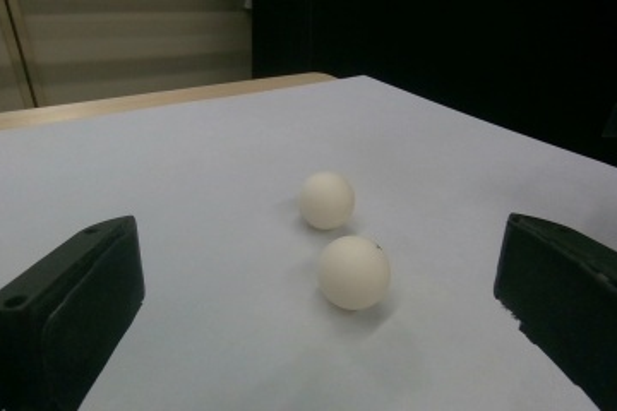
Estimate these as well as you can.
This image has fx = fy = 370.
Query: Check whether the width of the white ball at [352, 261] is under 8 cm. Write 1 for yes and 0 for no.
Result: 1
